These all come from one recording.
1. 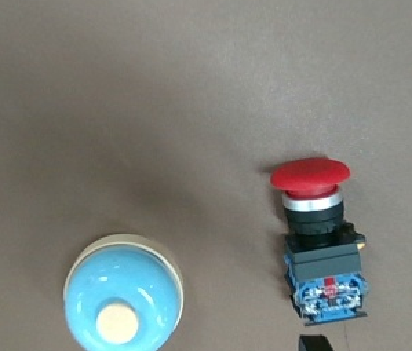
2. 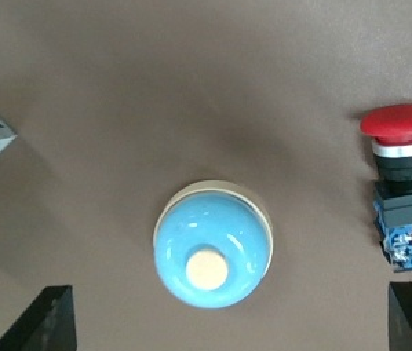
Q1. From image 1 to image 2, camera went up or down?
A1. down

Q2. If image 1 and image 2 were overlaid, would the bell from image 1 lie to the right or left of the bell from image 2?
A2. left

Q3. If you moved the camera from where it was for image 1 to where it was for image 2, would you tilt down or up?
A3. down

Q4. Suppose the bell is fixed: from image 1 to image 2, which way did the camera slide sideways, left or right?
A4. left

